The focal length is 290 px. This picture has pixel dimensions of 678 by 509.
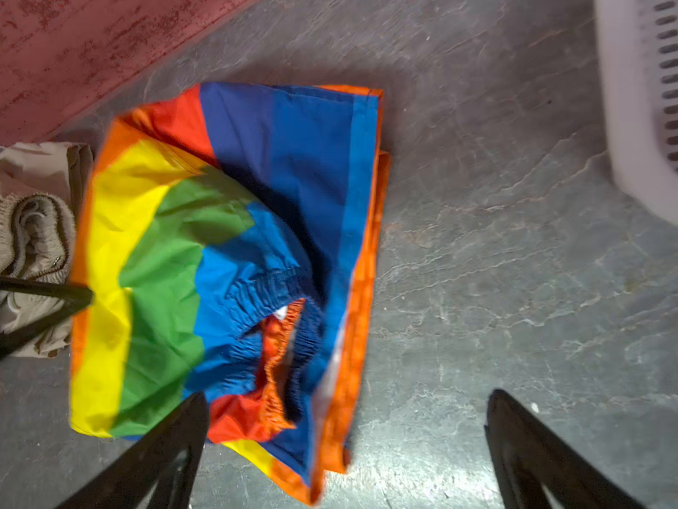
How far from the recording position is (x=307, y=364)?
0.233 meters

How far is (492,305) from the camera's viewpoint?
0.215m

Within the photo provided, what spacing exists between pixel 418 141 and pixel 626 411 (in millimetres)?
227

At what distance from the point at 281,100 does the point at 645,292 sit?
0.289 meters

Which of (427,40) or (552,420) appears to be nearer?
(552,420)

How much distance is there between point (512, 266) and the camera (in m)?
0.211

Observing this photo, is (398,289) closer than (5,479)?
Yes

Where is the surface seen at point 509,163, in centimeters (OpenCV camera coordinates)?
(13.1, -6.5, 21.7)

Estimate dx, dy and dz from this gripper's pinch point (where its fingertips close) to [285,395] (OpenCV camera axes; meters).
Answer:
(-0.041, 0.053, 0.126)

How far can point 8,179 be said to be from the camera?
439 millimetres

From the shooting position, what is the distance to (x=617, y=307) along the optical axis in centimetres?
18.5

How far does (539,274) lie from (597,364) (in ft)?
0.206

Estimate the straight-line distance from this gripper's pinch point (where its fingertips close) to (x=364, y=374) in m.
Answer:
0.164

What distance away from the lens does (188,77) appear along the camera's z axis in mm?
382

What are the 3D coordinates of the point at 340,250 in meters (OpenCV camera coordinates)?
(0.001, -0.003, 0.236)

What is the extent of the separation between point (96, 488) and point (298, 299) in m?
0.149

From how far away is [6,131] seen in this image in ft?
1.830

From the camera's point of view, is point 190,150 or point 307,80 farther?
point 307,80

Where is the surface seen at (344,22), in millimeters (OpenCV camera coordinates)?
(6, -223, 288)

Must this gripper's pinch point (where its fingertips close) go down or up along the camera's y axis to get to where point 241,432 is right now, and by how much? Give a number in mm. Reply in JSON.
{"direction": "down", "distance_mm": 81}

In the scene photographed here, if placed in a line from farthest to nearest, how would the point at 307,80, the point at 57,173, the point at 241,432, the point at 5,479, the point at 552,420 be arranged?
the point at 5,479 > the point at 57,173 > the point at 307,80 > the point at 241,432 > the point at 552,420

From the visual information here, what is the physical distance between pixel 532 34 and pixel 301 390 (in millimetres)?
319

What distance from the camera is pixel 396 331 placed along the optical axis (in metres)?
0.243

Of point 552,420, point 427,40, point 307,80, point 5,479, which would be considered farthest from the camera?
point 5,479

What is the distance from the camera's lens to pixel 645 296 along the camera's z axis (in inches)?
7.08

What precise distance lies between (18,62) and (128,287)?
1.448 ft

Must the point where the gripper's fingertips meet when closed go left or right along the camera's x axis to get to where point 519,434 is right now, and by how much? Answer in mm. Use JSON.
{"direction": "right", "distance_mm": 48}
